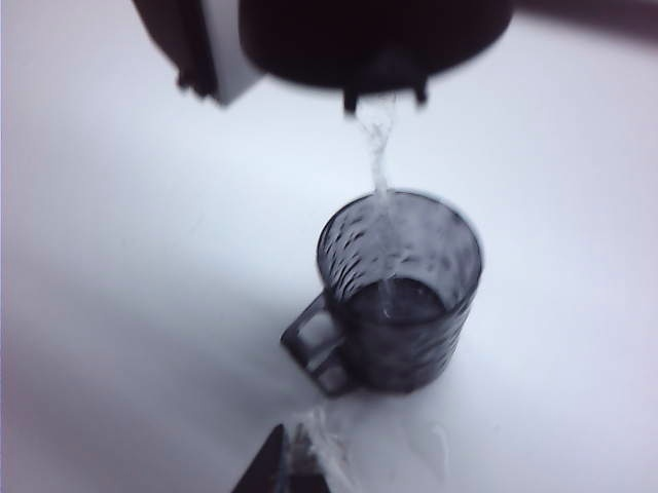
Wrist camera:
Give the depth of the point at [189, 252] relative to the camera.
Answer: The camera is 346 mm from the point at [189, 252].
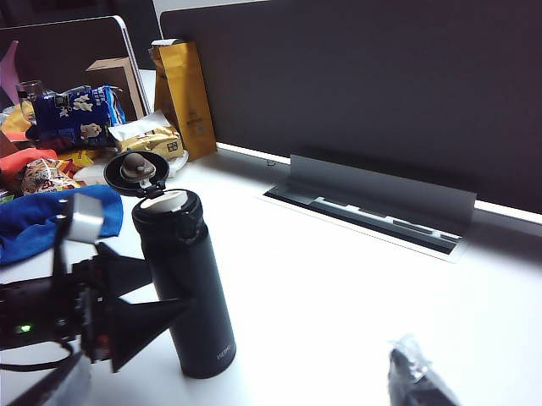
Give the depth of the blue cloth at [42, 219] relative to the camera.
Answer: The camera is 740 mm from the blue cloth at [42, 219].
